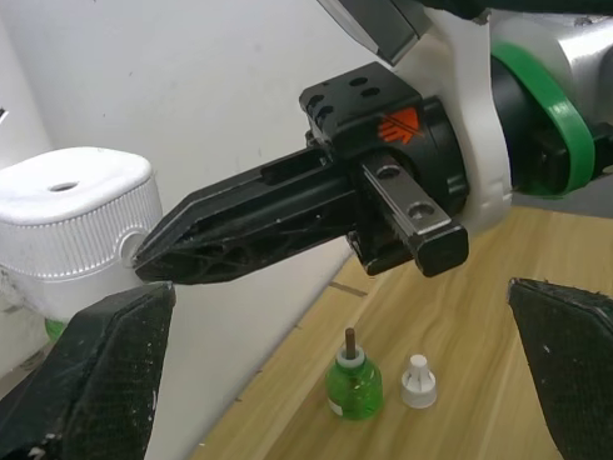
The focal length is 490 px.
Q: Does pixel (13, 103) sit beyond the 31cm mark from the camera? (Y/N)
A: N.
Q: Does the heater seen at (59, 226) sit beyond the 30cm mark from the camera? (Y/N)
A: N.
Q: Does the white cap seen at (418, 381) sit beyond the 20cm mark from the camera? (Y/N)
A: Y.
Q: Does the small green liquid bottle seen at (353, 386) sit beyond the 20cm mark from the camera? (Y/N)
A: Y.
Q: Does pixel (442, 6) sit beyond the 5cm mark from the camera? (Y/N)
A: Y.
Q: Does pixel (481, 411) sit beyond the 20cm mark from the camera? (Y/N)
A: Y.
